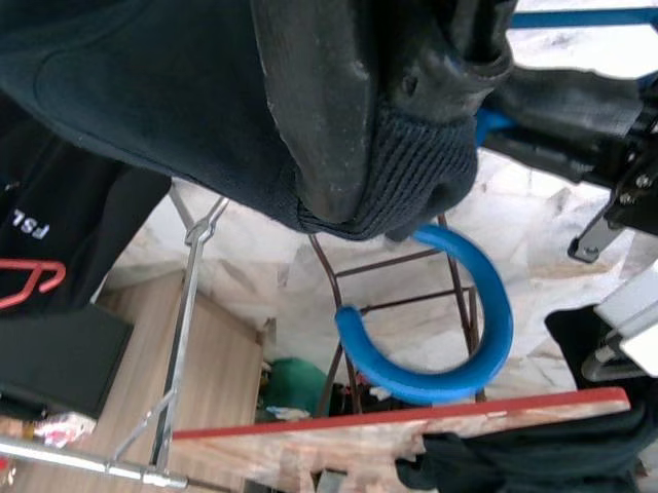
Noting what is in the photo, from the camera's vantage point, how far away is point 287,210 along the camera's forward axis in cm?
10.8

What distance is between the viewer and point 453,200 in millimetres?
116

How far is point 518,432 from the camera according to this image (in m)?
0.72

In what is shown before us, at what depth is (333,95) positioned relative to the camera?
0.224 ft

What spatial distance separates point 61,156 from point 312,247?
0.81 m

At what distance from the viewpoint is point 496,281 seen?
0.393ft

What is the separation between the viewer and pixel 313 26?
0.201 feet

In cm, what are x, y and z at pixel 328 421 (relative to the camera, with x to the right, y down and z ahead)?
(-0.4, 31.6, 76.4)

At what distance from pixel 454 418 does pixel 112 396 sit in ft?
3.49

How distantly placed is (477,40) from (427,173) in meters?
0.02

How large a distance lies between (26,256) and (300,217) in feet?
1.88

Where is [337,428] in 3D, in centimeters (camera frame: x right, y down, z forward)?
(1.3, 32.5, 75.4)

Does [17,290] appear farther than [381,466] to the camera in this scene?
No

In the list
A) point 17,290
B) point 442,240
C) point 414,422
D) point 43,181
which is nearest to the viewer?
point 442,240

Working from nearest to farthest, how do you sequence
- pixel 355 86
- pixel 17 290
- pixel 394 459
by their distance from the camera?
1. pixel 355 86
2. pixel 17 290
3. pixel 394 459

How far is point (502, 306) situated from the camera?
11.6 centimetres

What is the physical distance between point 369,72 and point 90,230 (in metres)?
0.60

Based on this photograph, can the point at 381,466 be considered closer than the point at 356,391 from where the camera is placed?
Yes

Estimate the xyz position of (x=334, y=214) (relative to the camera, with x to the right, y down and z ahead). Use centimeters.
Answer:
(0.1, -0.8, 8.2)

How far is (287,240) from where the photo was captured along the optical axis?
1.32m

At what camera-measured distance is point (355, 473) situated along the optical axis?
0.99m

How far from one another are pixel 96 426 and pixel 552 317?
1274 mm

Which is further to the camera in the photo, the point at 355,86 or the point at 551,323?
the point at 551,323
